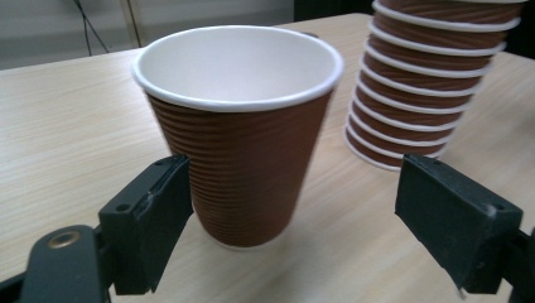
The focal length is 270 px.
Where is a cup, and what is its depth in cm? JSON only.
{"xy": [239, 82], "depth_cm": 16.5}
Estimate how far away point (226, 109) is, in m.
0.094
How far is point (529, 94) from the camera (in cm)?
34.8
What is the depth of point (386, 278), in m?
0.156
